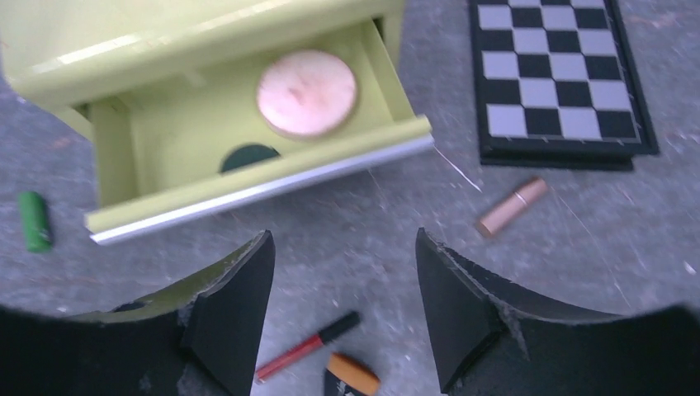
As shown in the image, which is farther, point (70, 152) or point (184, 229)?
point (70, 152)

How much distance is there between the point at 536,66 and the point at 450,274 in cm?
36.8

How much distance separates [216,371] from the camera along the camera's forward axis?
8.4 centimetres

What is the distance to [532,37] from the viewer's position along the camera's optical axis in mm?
397

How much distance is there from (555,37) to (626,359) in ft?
1.481

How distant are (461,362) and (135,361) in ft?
0.245

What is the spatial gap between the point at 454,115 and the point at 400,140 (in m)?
0.186

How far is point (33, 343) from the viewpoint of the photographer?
39 millimetres

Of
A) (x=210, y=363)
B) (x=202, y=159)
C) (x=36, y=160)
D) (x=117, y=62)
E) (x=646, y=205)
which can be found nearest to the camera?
(x=210, y=363)

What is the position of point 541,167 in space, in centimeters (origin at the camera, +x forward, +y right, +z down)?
(37.5, 20.5, -3.3)

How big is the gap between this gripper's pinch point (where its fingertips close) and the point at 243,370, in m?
0.063

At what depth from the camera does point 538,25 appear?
0.402m

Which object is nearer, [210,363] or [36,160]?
[210,363]

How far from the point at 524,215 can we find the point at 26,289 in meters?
0.507

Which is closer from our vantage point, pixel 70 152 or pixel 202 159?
pixel 202 159

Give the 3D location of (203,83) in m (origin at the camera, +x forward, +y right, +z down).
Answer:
(0.332, -0.135, -0.108)

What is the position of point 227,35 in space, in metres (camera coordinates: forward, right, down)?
(0.242, -0.083, -0.112)

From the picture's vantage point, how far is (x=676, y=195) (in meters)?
0.357

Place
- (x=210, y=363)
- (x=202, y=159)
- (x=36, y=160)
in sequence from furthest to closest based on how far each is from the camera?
(x=36, y=160) → (x=202, y=159) → (x=210, y=363)

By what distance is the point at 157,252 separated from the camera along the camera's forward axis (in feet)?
1.193

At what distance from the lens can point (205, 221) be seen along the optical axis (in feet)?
1.226

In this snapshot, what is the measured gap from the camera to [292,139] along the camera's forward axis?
0.312 meters

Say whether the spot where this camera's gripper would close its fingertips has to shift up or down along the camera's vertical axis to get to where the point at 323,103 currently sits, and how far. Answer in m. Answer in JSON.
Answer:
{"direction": "up", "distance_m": 0.100}

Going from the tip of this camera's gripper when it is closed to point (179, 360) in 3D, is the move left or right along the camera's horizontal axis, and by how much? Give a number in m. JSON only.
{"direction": "left", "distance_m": 0.030}

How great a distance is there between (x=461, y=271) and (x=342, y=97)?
9.50 inches

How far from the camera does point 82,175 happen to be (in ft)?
1.323

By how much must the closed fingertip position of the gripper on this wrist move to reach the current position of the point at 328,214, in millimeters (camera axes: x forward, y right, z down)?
(220, -18, -1)
